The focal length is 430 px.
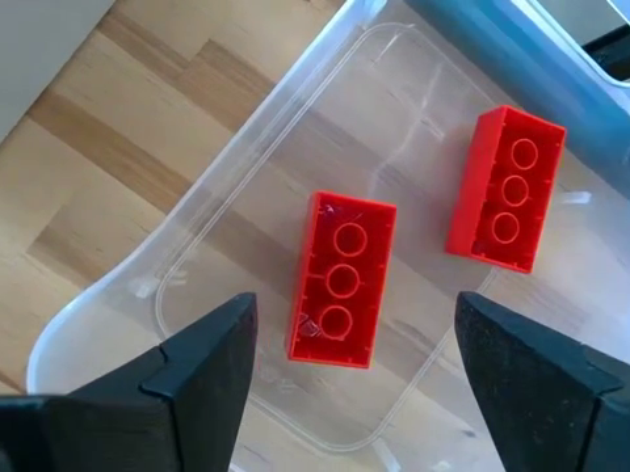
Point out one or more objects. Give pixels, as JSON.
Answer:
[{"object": "clear bin", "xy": [221, 262]}]

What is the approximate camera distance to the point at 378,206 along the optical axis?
16.1 centimetres

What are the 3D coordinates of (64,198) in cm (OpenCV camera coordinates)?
(-9.9, -1.5, 16.8)

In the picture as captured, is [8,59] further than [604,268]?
No

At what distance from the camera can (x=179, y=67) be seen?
175 mm

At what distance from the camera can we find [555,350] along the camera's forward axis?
0.072 meters

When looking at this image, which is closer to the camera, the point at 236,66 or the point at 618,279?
the point at 236,66

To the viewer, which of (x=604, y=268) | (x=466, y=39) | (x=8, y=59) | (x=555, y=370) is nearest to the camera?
(x=555, y=370)

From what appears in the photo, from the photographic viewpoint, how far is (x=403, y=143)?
0.193m

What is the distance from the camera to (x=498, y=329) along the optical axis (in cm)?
8.3

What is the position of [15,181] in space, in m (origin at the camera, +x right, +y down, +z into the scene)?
(-0.116, -0.021, 0.164)

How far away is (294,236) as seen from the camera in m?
0.186

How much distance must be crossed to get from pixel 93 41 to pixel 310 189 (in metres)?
0.105

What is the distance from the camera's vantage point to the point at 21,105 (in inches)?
6.45

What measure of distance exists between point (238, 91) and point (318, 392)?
13.7cm

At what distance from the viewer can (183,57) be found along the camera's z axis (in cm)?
17.5

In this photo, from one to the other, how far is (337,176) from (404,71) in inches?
2.25

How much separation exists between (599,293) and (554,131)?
3.76 inches
